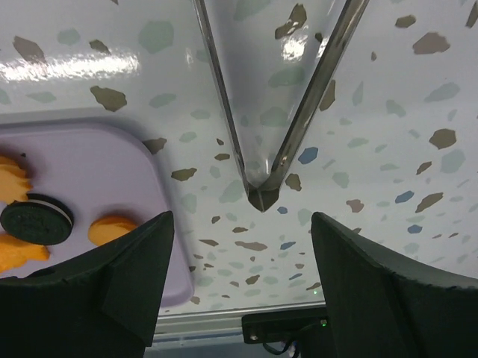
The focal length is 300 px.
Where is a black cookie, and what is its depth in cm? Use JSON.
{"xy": [40, 220], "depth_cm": 21.0}
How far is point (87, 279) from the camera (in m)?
0.07
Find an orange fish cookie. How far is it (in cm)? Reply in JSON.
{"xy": [107, 229], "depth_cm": 21.6}
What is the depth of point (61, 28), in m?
0.14
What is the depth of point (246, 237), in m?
0.26
